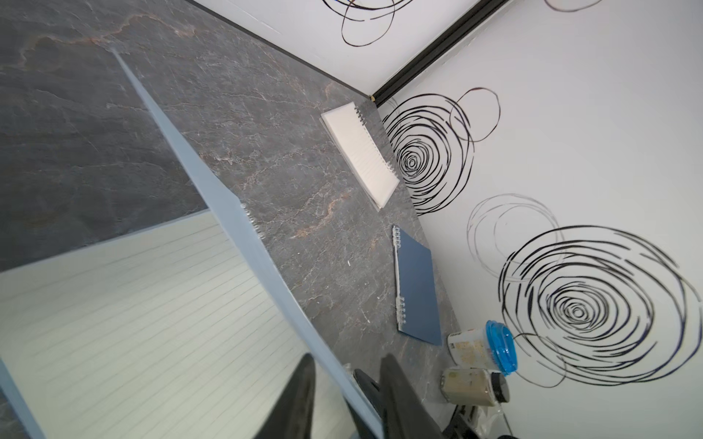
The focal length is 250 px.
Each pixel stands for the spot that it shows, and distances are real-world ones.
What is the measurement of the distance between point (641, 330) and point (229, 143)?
0.802m

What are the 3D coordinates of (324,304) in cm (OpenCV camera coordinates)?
(-3.3, 10.4, 33.1)

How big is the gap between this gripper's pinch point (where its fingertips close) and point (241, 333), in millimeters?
188

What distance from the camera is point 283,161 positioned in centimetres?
36.2

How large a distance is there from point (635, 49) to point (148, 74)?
78.6 centimetres

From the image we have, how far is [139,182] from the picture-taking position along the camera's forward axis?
0.221m

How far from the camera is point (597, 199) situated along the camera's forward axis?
1.654 ft

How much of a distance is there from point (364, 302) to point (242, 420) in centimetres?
21.6

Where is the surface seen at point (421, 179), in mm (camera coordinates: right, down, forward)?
(211, -116, 716)

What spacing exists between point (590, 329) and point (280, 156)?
71.2cm

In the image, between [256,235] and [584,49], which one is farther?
[584,49]

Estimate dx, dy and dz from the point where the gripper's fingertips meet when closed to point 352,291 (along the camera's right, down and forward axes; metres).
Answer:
(0.004, 0.050, 0.284)

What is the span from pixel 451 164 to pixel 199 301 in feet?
2.101

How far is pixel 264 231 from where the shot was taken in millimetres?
299

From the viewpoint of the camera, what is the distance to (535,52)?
1.774 ft

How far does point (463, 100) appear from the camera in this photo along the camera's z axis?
633 mm

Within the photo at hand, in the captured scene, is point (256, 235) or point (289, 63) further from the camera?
point (289, 63)

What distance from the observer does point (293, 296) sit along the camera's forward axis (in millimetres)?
300

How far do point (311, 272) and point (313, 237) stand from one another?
5.1 cm

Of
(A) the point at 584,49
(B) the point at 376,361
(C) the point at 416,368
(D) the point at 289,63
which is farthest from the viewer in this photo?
(A) the point at 584,49

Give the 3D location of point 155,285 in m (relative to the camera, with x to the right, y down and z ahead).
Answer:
(-0.161, 0.049, 0.205)

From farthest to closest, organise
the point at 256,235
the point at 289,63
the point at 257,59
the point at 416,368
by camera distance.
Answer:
the point at 289,63
the point at 416,368
the point at 257,59
the point at 256,235

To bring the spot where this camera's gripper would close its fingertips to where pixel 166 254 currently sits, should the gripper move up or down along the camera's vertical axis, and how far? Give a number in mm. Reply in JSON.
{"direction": "up", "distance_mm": 24}

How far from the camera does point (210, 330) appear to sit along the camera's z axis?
0.732ft

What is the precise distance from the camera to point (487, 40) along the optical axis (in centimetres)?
59.1

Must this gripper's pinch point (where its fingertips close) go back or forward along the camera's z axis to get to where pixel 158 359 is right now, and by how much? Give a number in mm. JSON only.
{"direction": "forward", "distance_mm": 96}
